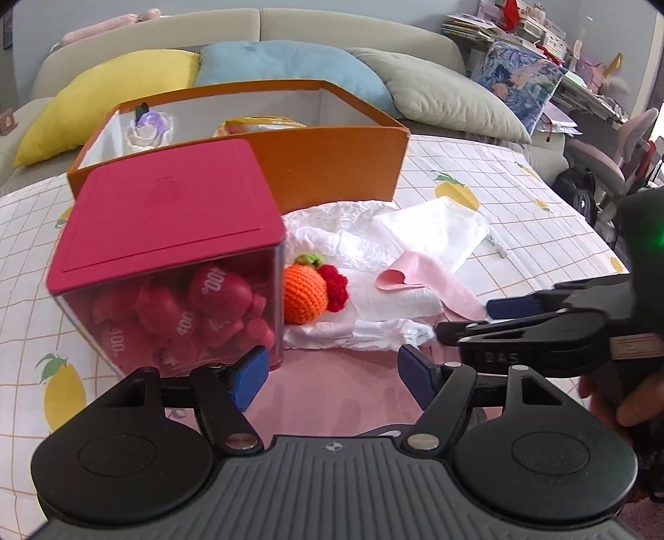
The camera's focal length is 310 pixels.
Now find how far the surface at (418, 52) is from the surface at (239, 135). My estimate is 135.4 cm.
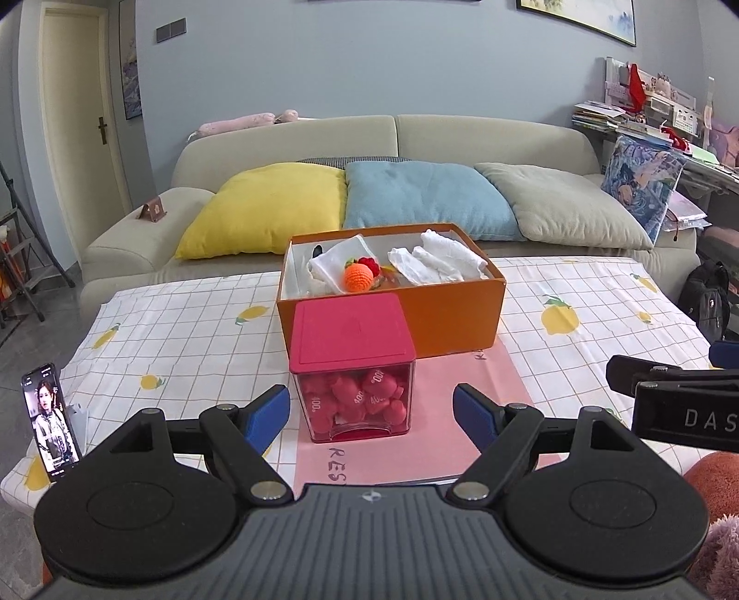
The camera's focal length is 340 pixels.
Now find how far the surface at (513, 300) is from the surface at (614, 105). My estimate is 161.4 cm.
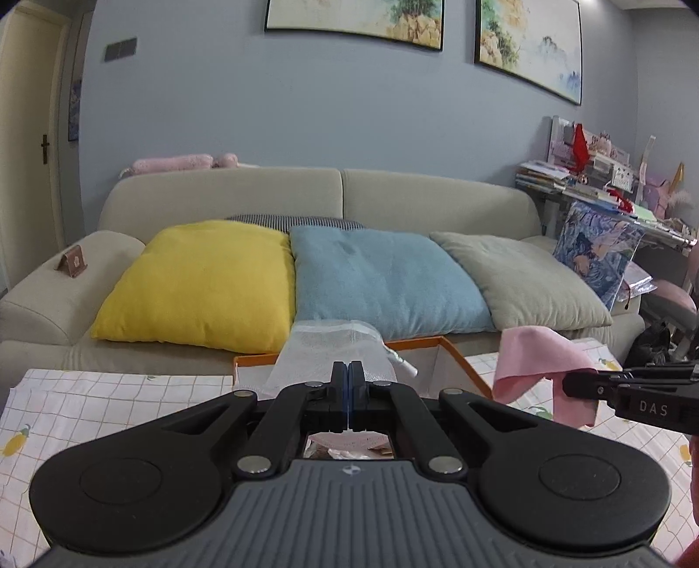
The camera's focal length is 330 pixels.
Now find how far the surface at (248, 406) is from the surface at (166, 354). My estimate is 55.6 cm.
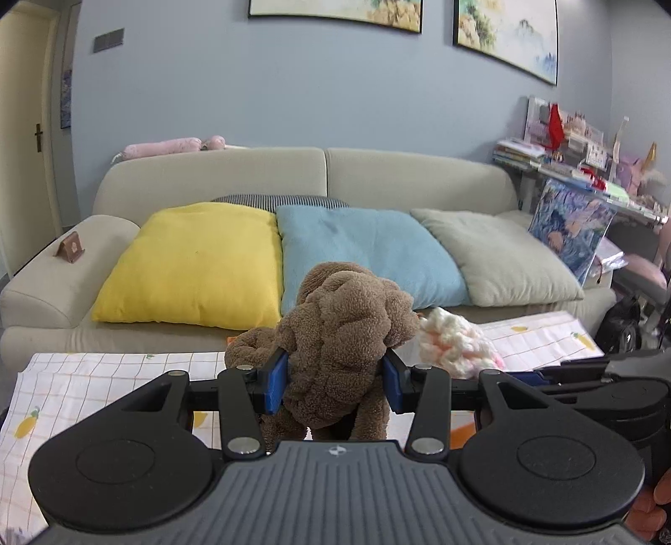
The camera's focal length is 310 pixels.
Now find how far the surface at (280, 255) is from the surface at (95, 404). My estimate is 49.5 cm.
